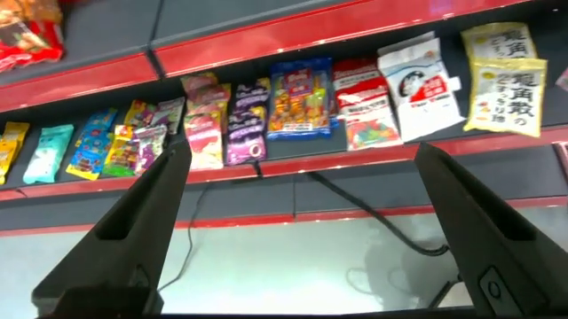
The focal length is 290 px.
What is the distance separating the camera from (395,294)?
3.262 feet

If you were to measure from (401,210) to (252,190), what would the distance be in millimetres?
559

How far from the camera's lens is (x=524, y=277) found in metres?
0.069

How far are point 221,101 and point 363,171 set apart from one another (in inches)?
22.33

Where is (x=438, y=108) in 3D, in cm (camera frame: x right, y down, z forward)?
(34.8, -13.0, 64.7)

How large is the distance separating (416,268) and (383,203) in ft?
0.806

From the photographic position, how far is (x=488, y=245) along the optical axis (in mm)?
81

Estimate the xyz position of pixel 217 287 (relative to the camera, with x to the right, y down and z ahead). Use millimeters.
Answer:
(-260, 483, 1159)

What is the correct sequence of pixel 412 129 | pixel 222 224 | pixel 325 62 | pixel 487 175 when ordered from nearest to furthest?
1. pixel 412 129
2. pixel 325 62
3. pixel 487 175
4. pixel 222 224

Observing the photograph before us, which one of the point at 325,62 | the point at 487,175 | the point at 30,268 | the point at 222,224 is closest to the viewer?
the point at 325,62

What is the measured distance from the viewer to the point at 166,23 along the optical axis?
401mm

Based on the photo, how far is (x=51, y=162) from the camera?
0.956 m

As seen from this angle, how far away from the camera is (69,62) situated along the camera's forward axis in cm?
43.6

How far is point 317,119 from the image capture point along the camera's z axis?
715 millimetres

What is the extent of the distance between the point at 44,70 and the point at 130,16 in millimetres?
158

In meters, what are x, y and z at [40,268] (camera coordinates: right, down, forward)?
(-1.226, 0.512, 1.466)

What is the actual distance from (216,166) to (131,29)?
1.355 feet

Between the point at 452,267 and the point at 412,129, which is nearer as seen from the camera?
the point at 412,129

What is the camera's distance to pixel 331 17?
33.5 cm

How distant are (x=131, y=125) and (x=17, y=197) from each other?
53.5 cm

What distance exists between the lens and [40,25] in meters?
0.445

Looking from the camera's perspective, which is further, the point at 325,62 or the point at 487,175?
the point at 487,175
